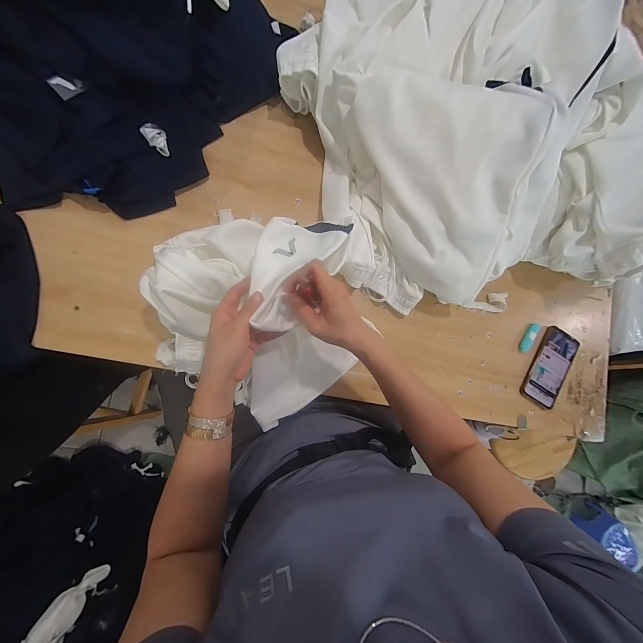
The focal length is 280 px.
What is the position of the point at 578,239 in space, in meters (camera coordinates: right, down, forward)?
(0.447, -0.142, 0.481)

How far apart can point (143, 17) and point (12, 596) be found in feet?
4.628

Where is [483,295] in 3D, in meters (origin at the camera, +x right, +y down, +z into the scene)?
(0.335, -0.053, 0.570)

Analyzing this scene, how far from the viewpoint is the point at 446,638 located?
0.159 meters

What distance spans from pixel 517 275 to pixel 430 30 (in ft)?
1.514

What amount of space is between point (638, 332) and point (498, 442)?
1.346ft

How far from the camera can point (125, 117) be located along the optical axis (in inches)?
16.96

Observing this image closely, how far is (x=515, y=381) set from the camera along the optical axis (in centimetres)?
56.5

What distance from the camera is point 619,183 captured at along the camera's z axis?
426mm

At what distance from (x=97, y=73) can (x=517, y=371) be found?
86.9 centimetres

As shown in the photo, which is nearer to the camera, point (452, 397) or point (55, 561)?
point (452, 397)

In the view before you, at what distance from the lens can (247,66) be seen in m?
0.496

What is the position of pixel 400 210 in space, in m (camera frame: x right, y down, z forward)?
(0.130, -0.183, 0.455)

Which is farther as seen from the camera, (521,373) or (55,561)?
(55,561)

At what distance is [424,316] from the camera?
0.549 meters

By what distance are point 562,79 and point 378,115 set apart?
0.287 metres

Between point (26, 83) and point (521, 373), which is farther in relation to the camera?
point (521, 373)

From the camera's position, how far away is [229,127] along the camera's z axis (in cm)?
50.7

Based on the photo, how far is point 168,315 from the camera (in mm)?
370

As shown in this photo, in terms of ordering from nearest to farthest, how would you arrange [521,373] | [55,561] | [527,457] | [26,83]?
[26,83]
[521,373]
[527,457]
[55,561]

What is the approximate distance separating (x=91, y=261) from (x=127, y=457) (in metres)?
0.956

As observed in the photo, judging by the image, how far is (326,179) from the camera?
0.516m

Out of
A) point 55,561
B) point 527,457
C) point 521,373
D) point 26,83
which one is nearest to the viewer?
point 26,83
